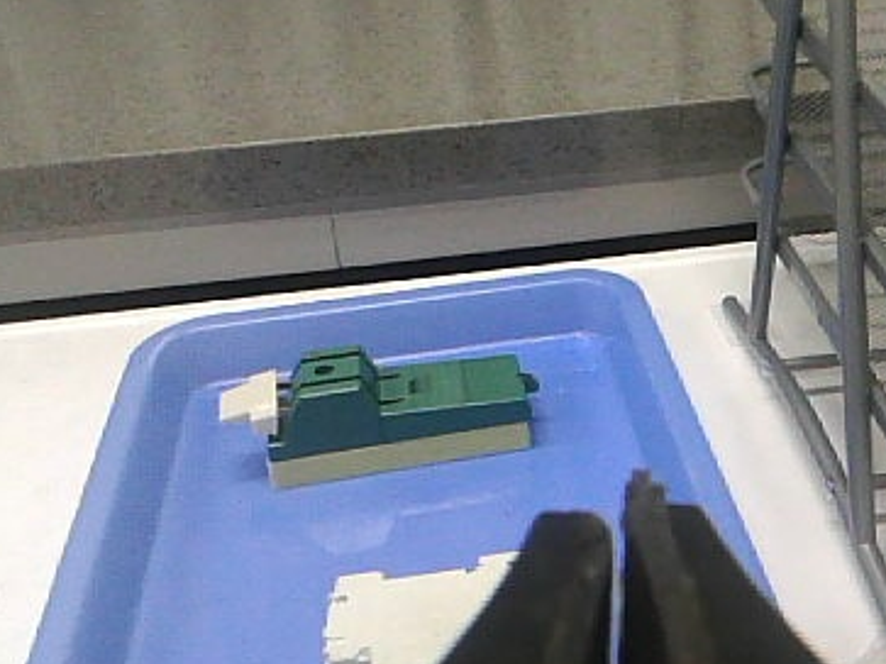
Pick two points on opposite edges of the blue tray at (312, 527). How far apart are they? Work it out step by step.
Real size ~ 29.0 cm
Opposite edges: (30, 658), (670, 362)
Size in the image = sqrt((670 - 30)**2 + (658 - 362)**2) = 705 px
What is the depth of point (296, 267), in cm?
71.8
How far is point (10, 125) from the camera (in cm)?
71.1
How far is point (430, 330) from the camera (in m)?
0.639
